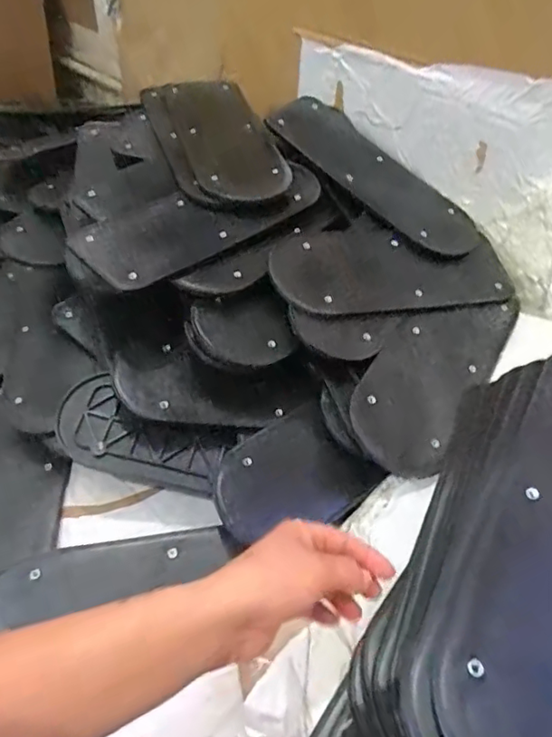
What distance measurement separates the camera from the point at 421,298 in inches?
34.35

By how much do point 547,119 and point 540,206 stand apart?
0.126 m

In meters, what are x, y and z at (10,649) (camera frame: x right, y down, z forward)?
(-0.144, 0.152, 0.310)

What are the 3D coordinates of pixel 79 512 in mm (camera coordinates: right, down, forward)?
(-266, 194, 774)

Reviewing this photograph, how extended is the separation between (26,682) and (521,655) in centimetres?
31.2

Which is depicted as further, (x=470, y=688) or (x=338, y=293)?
(x=338, y=293)

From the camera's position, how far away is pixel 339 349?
797 millimetres

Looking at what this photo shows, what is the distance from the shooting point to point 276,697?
21.48 inches

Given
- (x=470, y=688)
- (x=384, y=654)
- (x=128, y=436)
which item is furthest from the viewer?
(x=128, y=436)

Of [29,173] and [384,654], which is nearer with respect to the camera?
[384,654]

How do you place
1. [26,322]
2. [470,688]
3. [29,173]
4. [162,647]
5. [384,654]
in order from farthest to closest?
1. [29,173]
2. [26,322]
3. [384,654]
4. [470,688]
5. [162,647]

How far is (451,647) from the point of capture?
1.318 ft

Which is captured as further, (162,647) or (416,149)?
(416,149)

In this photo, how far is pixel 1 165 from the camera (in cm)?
119.5

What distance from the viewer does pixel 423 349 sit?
0.844 m

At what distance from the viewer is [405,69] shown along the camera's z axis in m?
0.966

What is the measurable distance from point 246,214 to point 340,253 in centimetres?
15.5

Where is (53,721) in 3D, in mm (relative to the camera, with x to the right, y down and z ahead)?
(-120, 190, 309)

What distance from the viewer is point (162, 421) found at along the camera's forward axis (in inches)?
30.26

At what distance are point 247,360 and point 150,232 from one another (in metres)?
0.242

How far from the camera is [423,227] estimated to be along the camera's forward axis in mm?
944

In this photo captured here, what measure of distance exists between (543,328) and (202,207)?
569mm

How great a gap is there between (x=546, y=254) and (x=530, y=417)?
47.8 centimetres
